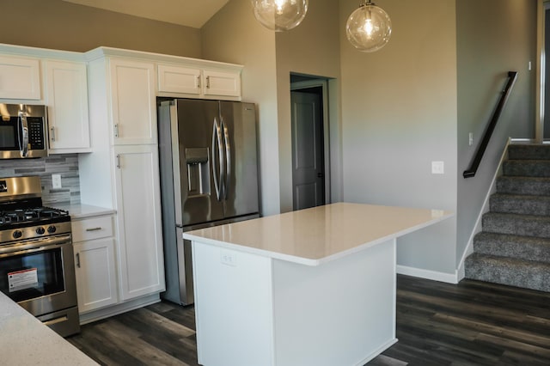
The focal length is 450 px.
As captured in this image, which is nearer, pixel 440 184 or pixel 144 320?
pixel 144 320

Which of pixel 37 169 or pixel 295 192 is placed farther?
pixel 295 192

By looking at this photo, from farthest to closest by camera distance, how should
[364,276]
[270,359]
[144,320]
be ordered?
1. [144,320]
2. [364,276]
3. [270,359]

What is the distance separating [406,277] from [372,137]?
1484 millimetres

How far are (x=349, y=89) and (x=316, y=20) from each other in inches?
32.3

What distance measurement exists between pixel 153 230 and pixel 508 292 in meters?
3.14

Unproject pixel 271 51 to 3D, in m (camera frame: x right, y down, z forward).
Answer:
(-0.03, -1.22, 4.21)

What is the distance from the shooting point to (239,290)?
7.84 ft

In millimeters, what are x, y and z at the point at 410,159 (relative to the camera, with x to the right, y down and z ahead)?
(1348, -235, 4531)

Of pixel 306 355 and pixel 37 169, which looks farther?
pixel 37 169

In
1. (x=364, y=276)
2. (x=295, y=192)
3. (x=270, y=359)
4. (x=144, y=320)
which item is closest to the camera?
(x=270, y=359)

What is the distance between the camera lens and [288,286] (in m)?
2.30

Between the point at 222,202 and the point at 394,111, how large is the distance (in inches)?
78.4

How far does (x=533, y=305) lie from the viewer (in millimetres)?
3680

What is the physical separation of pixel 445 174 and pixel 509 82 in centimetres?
173

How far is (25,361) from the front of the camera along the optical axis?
103 cm

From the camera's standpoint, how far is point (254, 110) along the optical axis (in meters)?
4.34

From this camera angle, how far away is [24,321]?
1270 mm

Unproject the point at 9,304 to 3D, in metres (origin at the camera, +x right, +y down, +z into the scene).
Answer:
(-0.83, 0.38, 1.42)

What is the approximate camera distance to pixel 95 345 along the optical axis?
10.4ft

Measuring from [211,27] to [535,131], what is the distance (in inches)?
178

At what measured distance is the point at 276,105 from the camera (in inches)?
168

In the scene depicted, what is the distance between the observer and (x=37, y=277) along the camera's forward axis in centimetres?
319
